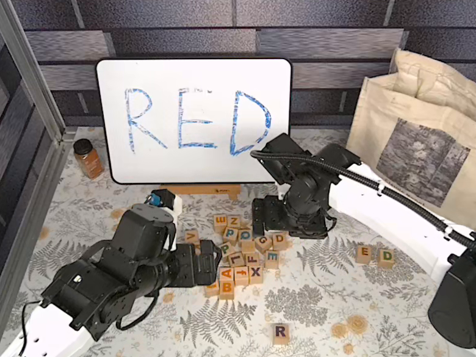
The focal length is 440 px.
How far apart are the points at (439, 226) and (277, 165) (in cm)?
26.2
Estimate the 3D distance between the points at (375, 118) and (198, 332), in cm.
58.4
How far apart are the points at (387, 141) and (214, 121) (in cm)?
38.6
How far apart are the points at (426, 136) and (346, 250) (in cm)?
30.3
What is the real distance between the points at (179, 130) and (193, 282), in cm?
43.4
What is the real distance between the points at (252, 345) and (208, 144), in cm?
43.9
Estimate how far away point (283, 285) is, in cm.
94.6
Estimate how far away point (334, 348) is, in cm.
86.1
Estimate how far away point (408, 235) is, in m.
0.540
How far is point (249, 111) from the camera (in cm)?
97.7
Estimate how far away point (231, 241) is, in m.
0.985
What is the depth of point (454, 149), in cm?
89.2
